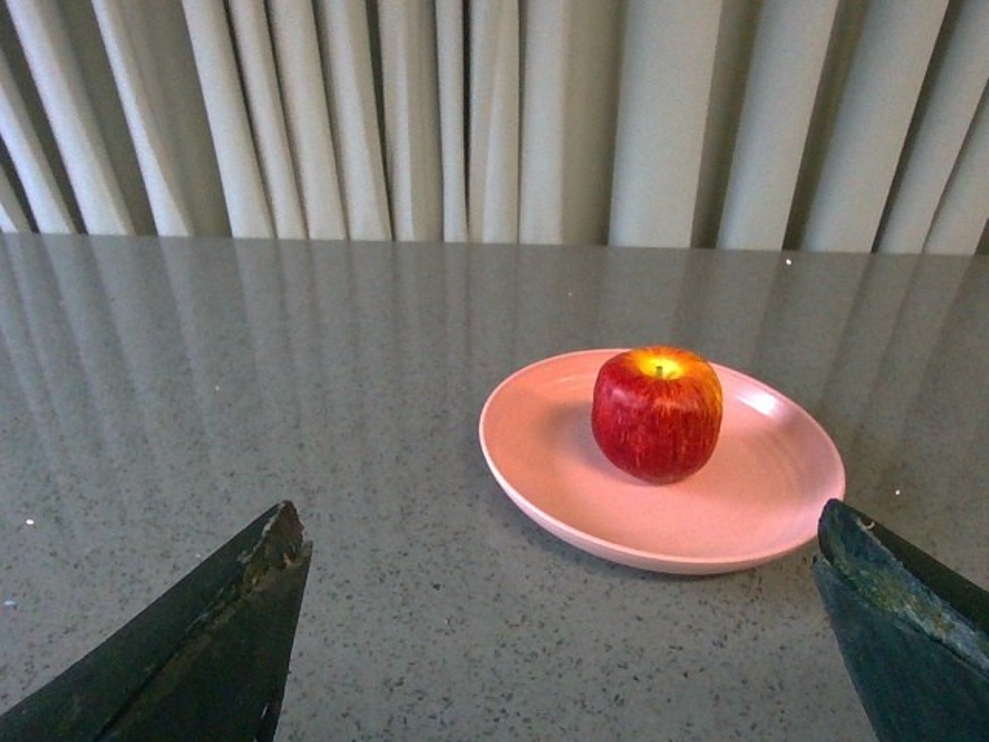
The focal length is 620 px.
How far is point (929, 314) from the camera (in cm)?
57.2
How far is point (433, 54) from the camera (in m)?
0.623
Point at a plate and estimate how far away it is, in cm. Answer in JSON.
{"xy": [541, 452], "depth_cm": 36.1}
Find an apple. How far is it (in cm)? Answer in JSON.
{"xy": [657, 415], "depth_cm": 30.2}
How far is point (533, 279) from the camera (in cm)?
62.9
